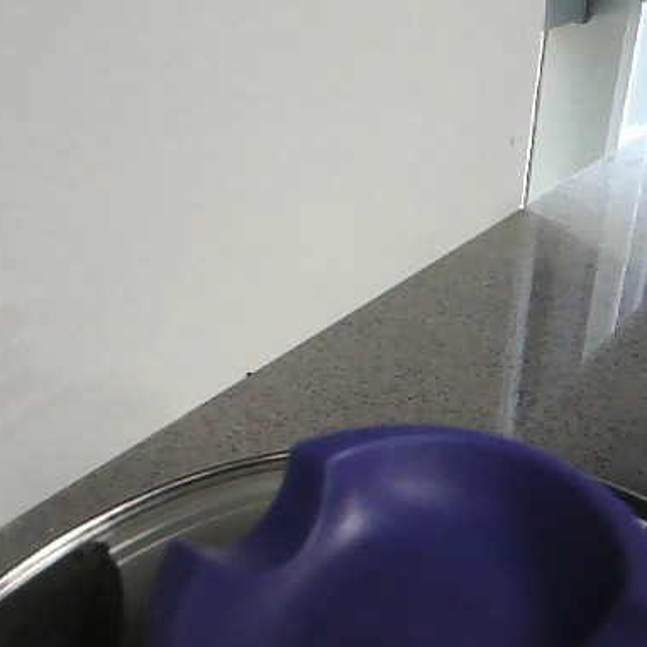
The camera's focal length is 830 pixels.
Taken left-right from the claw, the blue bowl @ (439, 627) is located 0.4 centimetres right.
